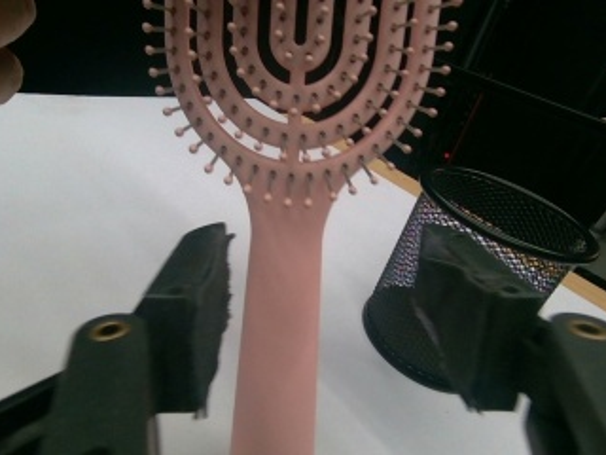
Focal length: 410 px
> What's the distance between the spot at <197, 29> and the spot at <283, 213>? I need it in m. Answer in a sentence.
The vector from the spot at <197, 29> to the spot at <283, 213> has a length of 0.053 m.
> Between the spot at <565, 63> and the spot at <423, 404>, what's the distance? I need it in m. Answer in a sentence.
The segment joining the spot at <565, 63> and the spot at <423, 404> has a length of 1.505 m.
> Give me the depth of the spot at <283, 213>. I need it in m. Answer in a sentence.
From where the picture was taken, the spot at <283, 213> is about 0.117 m away.
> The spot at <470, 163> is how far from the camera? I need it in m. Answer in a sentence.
Looking through the camera, the spot at <470, 163> is about 1.805 m away.
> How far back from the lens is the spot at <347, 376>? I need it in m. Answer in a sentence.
From where the picture was taken, the spot at <347, 376> is about 0.218 m away.
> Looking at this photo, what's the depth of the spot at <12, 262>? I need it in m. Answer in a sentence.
The spot at <12, 262> appears at a camera distance of 0.216 m.
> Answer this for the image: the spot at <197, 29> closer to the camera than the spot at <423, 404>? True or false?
true
